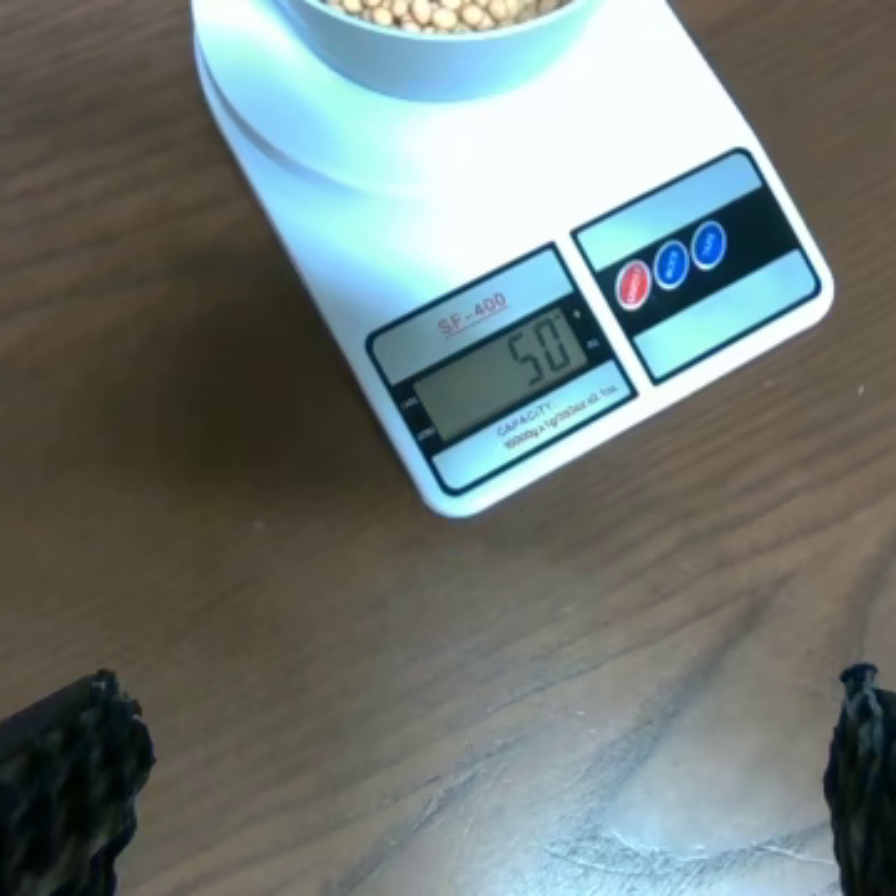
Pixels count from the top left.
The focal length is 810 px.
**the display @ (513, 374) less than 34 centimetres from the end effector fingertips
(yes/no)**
Yes

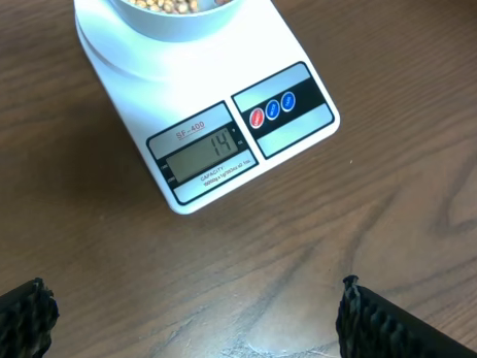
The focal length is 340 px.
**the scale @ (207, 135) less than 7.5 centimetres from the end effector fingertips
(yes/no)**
No

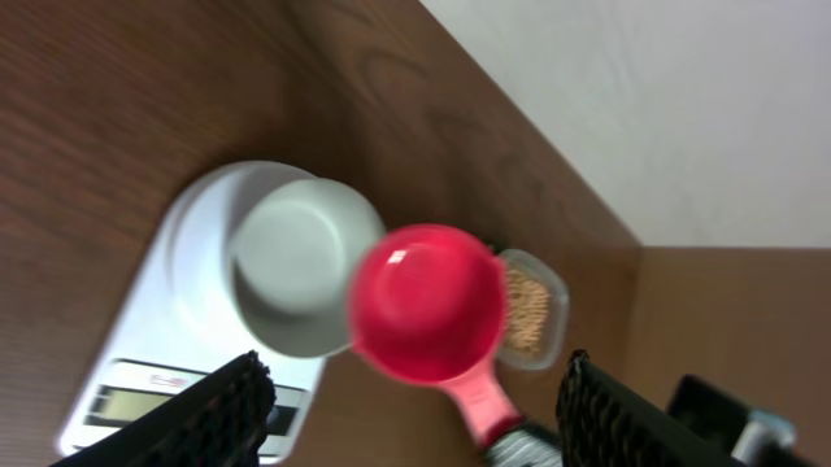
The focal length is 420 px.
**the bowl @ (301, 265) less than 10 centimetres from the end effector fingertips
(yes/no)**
No

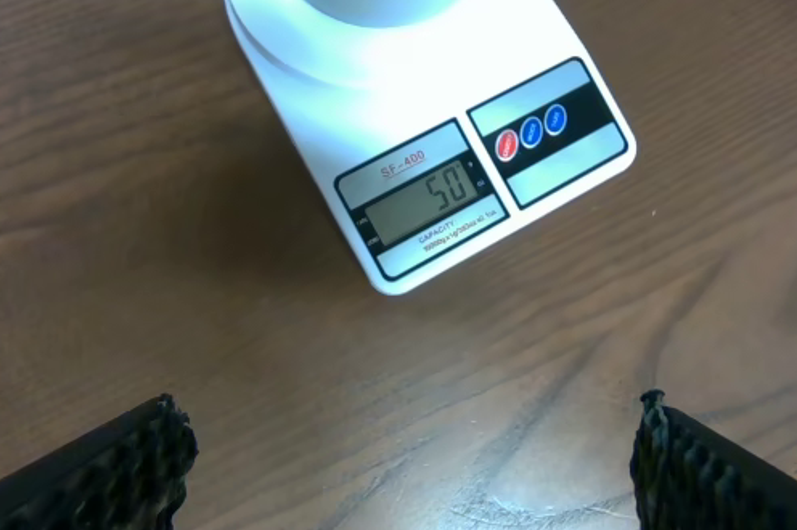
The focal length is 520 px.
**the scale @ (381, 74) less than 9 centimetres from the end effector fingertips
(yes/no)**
No

